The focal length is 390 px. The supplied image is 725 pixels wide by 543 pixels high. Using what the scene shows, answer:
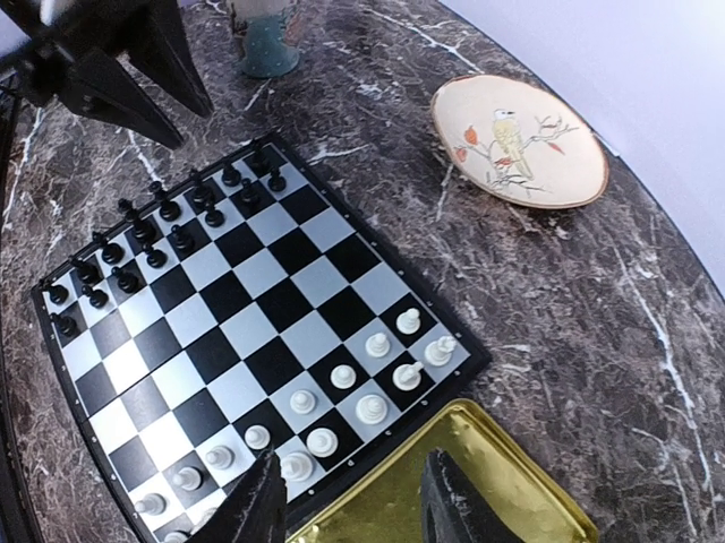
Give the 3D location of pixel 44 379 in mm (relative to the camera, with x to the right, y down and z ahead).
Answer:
(-262, 91, 251)

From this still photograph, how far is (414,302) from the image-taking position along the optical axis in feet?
0.916

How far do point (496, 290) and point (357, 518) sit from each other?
20.5 cm

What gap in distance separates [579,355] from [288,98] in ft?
1.277

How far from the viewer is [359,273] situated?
0.948 feet

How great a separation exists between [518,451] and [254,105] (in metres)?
0.415

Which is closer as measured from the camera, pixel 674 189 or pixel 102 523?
pixel 102 523

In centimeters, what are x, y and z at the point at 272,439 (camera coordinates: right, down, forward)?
(-5.1, 10.8, 23.1)

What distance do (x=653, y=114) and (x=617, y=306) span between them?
251mm

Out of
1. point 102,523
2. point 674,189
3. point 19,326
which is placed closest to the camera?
point 102,523

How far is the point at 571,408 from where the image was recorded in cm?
26.0

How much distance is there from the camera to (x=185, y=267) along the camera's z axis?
28.5 centimetres

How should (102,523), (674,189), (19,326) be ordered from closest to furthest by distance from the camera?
(102,523) < (19,326) < (674,189)

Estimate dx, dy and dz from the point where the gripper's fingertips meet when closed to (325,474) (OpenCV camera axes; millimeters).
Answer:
(-17, 76, 130)

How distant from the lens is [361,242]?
11.86 inches

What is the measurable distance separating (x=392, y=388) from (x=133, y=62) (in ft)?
0.896

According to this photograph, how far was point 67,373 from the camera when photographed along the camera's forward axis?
0.789ft

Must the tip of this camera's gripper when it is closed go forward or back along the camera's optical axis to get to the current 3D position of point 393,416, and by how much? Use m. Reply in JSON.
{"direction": "forward", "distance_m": 0.149}

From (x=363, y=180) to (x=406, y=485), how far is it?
258mm

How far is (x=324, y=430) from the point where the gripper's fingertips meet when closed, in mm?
148

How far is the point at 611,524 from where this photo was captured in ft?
0.707

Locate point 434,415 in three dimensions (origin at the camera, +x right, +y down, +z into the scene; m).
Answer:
(0.055, 0.096, 0.243)

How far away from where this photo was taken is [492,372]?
27.4 centimetres

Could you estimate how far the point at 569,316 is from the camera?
0.296 metres

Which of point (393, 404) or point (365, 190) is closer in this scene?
point (393, 404)

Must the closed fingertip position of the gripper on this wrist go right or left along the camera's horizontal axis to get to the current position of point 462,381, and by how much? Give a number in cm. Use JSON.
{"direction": "right", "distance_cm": 7.6}

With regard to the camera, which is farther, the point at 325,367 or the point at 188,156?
the point at 188,156
